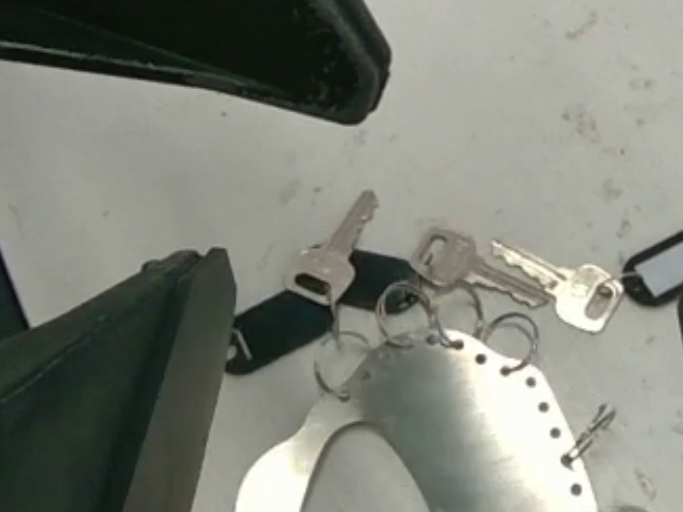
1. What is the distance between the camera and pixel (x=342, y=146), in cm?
Around 38.0 cm
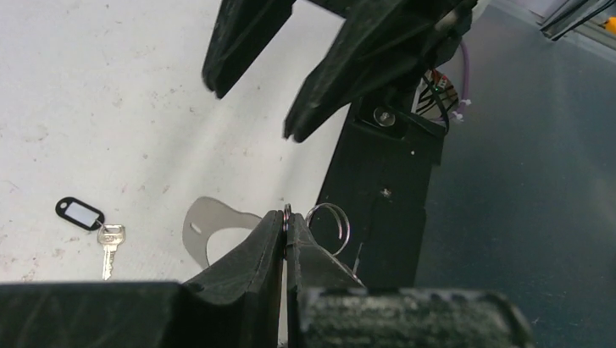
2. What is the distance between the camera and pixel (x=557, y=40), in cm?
Around 66.5 cm
